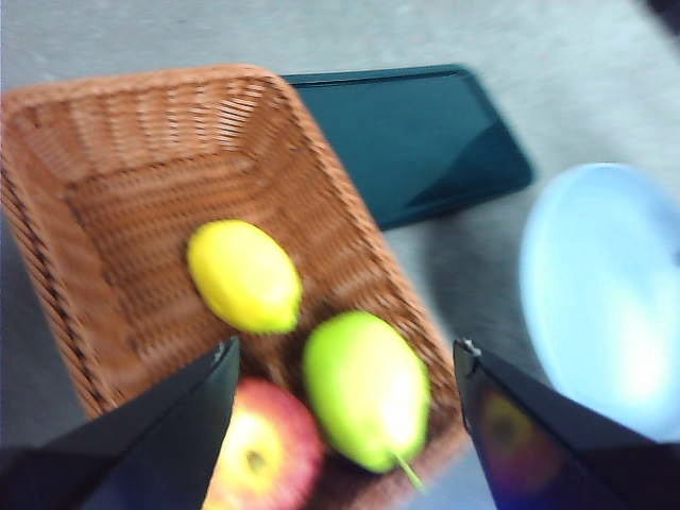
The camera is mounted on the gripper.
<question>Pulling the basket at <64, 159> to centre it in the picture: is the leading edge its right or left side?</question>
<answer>right</answer>
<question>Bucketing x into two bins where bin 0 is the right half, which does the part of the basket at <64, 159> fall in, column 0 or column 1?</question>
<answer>column 1</answer>
